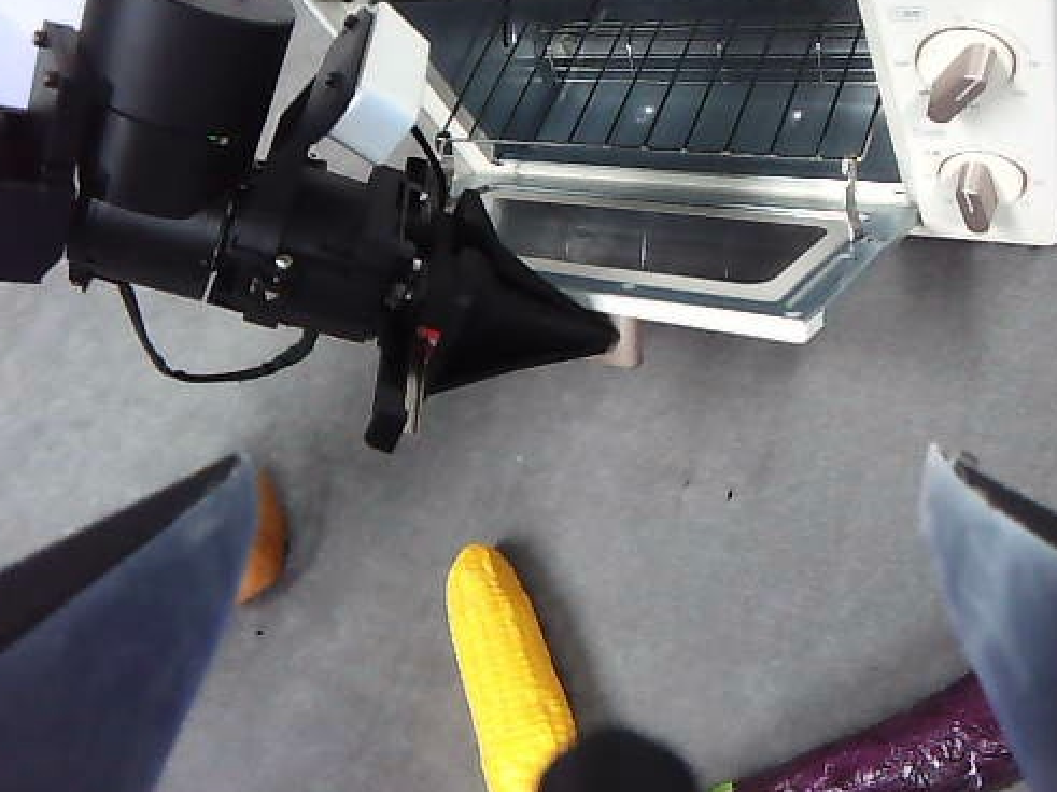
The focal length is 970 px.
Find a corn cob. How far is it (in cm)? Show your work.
Position in the image: (522, 713)
Opposite edges: (465, 686), (553, 665)
Size in the image = sqrt((553 - 465)**2 + (686 - 665)**2) = 90 px
Physical size ~ 4.1 cm
Depth = focal length * physical size / size in the image = 970 * 4.1 / 90 = 44.2 cm
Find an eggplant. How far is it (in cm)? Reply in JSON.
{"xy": [937, 756], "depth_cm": 37.4}
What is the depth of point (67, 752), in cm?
8.8
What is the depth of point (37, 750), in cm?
8.4
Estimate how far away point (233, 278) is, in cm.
35.9
